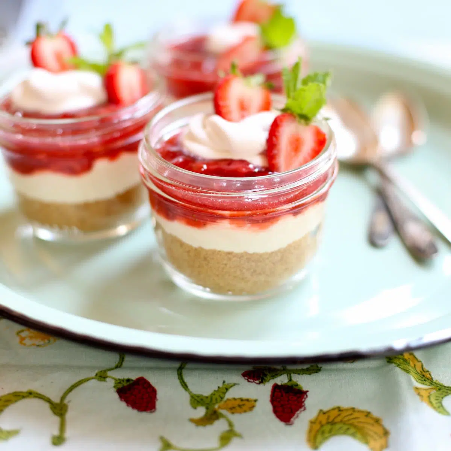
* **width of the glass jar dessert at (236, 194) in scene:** 87 millimetres.
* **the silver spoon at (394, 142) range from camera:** 438 millimetres.
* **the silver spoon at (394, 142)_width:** 32 millimetres.
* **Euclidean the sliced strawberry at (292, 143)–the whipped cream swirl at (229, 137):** 25 millimetres.
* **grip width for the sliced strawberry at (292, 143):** 24 millimetres.
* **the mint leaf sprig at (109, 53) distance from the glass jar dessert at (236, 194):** 122 millimetres.
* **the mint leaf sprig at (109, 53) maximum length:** 34 millimetres.
